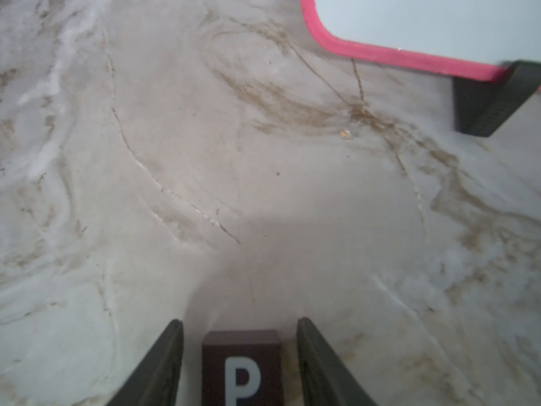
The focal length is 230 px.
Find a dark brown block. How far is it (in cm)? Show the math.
Location: (239, 354)
Endpoints: (202, 368), (280, 368)
Apparent span = 280 - 202 = 78 px
Real span ≈ 2.8 cm
Distance = focal length * real span / apparent span = 230 * 2.8 / 78 = 8.3 cm
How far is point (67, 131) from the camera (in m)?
0.127
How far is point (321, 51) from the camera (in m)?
0.134
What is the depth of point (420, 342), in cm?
9.6
